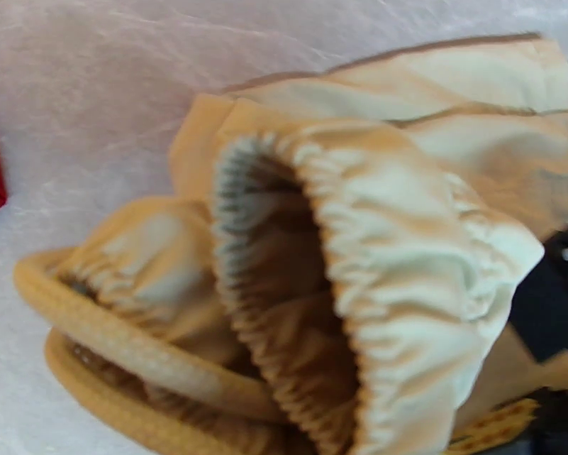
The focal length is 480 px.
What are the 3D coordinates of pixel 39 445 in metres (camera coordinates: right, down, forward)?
(-0.171, 0.149, 0.266)

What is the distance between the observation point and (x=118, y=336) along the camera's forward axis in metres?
0.06

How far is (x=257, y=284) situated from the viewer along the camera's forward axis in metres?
0.07

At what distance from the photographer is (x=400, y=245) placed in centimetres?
6.3

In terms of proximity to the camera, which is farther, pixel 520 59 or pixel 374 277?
pixel 520 59

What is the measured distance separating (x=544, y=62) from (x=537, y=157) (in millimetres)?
63

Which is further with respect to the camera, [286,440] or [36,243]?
[36,243]

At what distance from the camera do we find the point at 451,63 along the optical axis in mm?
252

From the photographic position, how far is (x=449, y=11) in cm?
26.2

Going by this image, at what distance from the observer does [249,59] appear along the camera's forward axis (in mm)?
267

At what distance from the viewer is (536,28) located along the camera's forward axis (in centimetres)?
25.8

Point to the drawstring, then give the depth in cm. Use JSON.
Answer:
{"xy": [142, 350], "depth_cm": 6.2}

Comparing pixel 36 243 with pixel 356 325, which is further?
pixel 36 243

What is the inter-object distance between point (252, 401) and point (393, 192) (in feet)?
0.12

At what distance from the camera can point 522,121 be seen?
248 mm

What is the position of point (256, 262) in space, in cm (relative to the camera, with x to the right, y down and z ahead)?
(-0.4, 0.5, 7.1)

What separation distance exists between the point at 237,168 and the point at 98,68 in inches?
9.86

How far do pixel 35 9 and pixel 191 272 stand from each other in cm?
31.2
